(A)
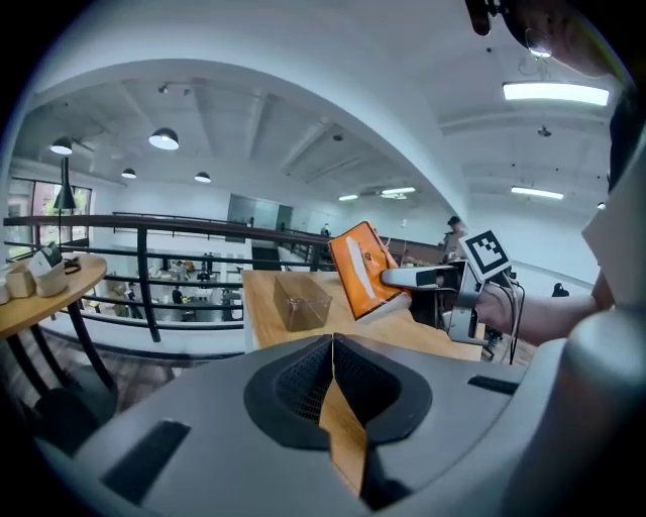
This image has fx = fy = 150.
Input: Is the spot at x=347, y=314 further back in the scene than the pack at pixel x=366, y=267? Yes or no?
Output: yes
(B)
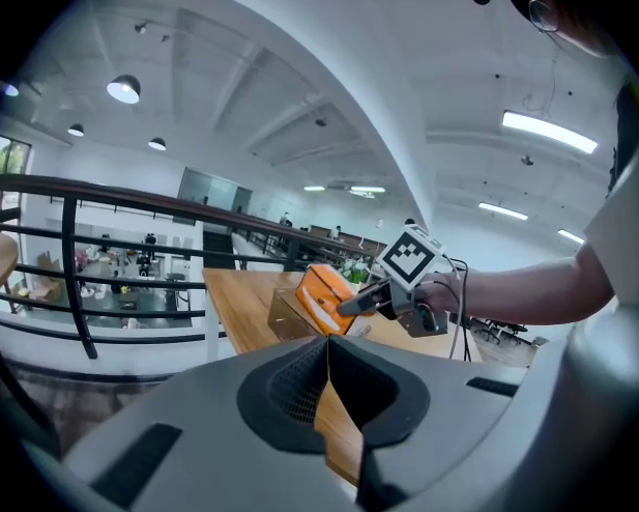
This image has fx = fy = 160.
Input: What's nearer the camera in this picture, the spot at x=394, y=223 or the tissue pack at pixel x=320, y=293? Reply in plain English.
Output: The tissue pack at pixel x=320, y=293 is closer to the camera.
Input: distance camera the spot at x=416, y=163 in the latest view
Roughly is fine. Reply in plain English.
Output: Roughly 7 ft from the viewpoint.
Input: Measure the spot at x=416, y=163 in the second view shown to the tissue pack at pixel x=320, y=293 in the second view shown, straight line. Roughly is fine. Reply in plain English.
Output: Straight line: 10 ft.
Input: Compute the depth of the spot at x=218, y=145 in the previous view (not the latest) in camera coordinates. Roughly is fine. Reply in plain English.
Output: Roughly 13 ft.
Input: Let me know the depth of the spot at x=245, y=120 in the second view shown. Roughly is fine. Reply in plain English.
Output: About 12 ft from the camera.
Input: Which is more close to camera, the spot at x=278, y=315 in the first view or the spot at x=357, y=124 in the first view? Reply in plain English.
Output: It's the spot at x=278, y=315 in the first view.
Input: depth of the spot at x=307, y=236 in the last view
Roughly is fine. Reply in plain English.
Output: The camera is 4 ft from the spot at x=307, y=236 in the last view.
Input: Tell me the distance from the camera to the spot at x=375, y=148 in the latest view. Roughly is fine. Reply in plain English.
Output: It's about 5 ft away.
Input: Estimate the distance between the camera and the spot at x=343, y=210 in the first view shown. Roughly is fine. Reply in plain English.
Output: It's about 22 ft away.
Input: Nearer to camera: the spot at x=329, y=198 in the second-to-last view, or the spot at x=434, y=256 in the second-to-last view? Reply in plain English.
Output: The spot at x=434, y=256 in the second-to-last view, by the look of it.
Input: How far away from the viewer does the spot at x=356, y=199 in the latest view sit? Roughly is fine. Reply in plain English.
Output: The camera is 19 ft from the spot at x=356, y=199 in the latest view.
